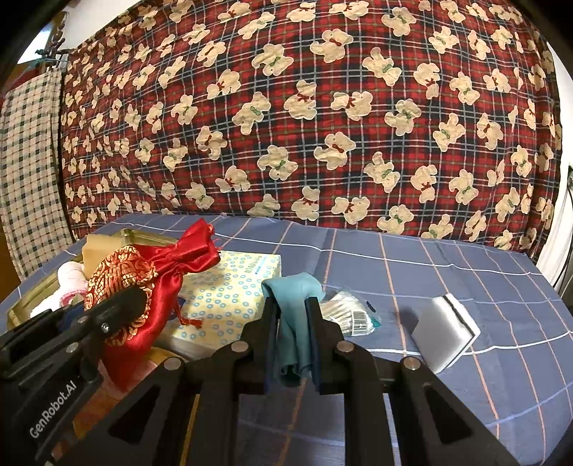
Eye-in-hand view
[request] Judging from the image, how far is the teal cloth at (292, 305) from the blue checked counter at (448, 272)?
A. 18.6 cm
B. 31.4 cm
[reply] B.
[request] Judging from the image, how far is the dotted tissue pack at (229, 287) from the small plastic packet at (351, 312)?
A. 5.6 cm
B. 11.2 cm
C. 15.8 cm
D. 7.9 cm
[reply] B.
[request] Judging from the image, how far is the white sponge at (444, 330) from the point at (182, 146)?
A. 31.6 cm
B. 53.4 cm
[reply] B.
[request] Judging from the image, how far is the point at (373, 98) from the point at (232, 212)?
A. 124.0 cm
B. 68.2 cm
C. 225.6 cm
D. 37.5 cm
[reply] D.
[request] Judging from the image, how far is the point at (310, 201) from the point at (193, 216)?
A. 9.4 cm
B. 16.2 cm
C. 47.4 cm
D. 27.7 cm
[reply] D.
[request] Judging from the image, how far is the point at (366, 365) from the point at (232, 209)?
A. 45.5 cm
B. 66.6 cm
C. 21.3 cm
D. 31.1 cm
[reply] A.
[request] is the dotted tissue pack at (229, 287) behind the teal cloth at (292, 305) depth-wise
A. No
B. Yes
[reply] B.
